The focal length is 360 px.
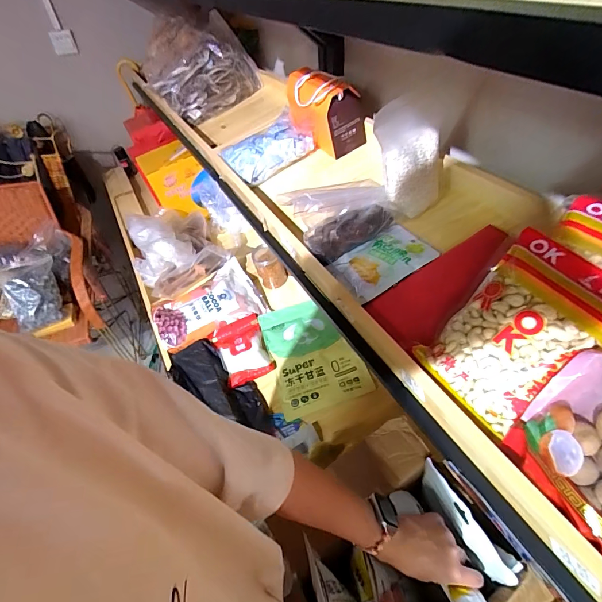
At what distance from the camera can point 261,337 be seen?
1021 mm

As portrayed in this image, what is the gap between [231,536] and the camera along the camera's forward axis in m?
0.30

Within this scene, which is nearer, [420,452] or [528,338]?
[528,338]

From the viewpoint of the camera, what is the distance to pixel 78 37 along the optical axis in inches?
64.21

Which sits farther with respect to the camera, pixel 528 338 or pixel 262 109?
pixel 262 109

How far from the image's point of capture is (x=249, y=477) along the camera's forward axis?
1.088 feet

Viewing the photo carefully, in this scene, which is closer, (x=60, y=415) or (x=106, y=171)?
(x=60, y=415)

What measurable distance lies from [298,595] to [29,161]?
5.085 feet

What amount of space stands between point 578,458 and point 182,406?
1.094 feet

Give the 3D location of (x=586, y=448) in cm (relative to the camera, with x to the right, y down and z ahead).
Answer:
(24.0, 12.4, 30.5)

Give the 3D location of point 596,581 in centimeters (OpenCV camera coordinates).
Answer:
(23.7, 22.5, 29.2)

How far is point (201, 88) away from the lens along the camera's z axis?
1092 millimetres

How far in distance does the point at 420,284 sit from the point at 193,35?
1.20 m

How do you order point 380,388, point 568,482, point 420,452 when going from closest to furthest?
point 568,482 < point 420,452 < point 380,388

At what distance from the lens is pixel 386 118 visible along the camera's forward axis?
509 millimetres

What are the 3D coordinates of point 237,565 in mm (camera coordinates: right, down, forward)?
(-52, 217, 298)

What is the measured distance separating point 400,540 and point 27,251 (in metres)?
1.58

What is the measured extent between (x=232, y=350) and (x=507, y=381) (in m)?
0.72

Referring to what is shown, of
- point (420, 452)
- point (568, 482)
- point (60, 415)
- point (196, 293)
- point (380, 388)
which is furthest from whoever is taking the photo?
point (196, 293)

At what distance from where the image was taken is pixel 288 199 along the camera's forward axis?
1.826 ft

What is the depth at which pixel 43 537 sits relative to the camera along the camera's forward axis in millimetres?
166

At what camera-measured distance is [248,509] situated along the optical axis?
345 millimetres

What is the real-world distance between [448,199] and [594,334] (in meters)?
0.37
